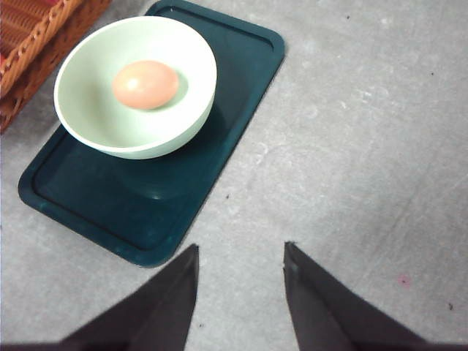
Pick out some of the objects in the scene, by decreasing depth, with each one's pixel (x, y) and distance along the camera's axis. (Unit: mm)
1. brown egg: [145, 85]; 299 mm
2. brown wicker basket: [36, 35]; 294 mm
3. dark green tray: [140, 211]; 292 mm
4. light green bowl: [85, 102]; 290 mm

